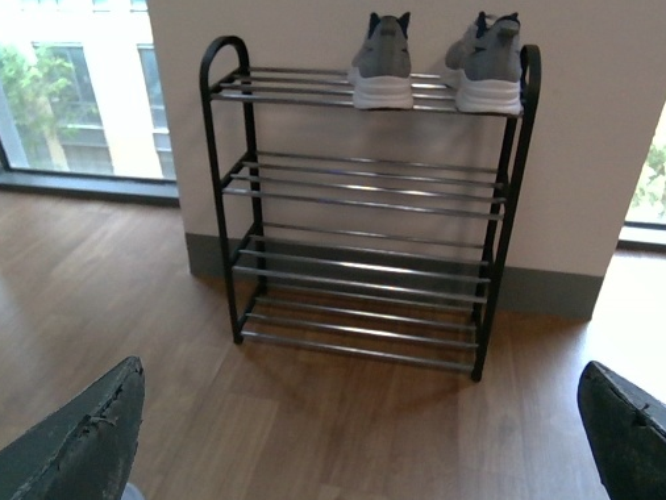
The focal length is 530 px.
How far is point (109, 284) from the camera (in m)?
1.17
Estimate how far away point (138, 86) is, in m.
1.55
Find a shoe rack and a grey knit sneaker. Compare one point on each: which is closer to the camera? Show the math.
Shoe rack: at (366, 304), depth: about 112.0 cm
Grey knit sneaker: at (381, 67), depth: about 63.9 cm
Depths: 63.9 < 112.0
Answer: grey knit sneaker
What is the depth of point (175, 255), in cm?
128.0
